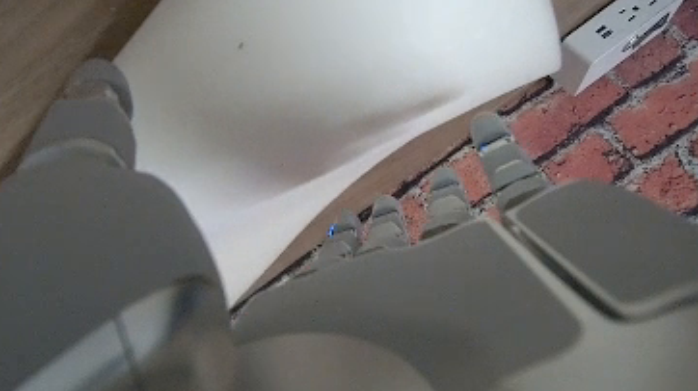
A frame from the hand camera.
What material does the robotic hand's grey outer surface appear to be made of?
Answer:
The grey outer surface appears to be made of plastic.
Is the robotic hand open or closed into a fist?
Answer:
The robotic hand is open, with its thumb held apart from its fingers.
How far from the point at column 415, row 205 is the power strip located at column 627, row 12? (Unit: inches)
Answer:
12.6
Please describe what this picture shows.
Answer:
The picture shows a grey robotic hand in the foreground beside a smooth white object, with a brown wood-like surface, a red brick-patterned surface and a white outlet unit behind it.
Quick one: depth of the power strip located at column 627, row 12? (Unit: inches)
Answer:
20.7
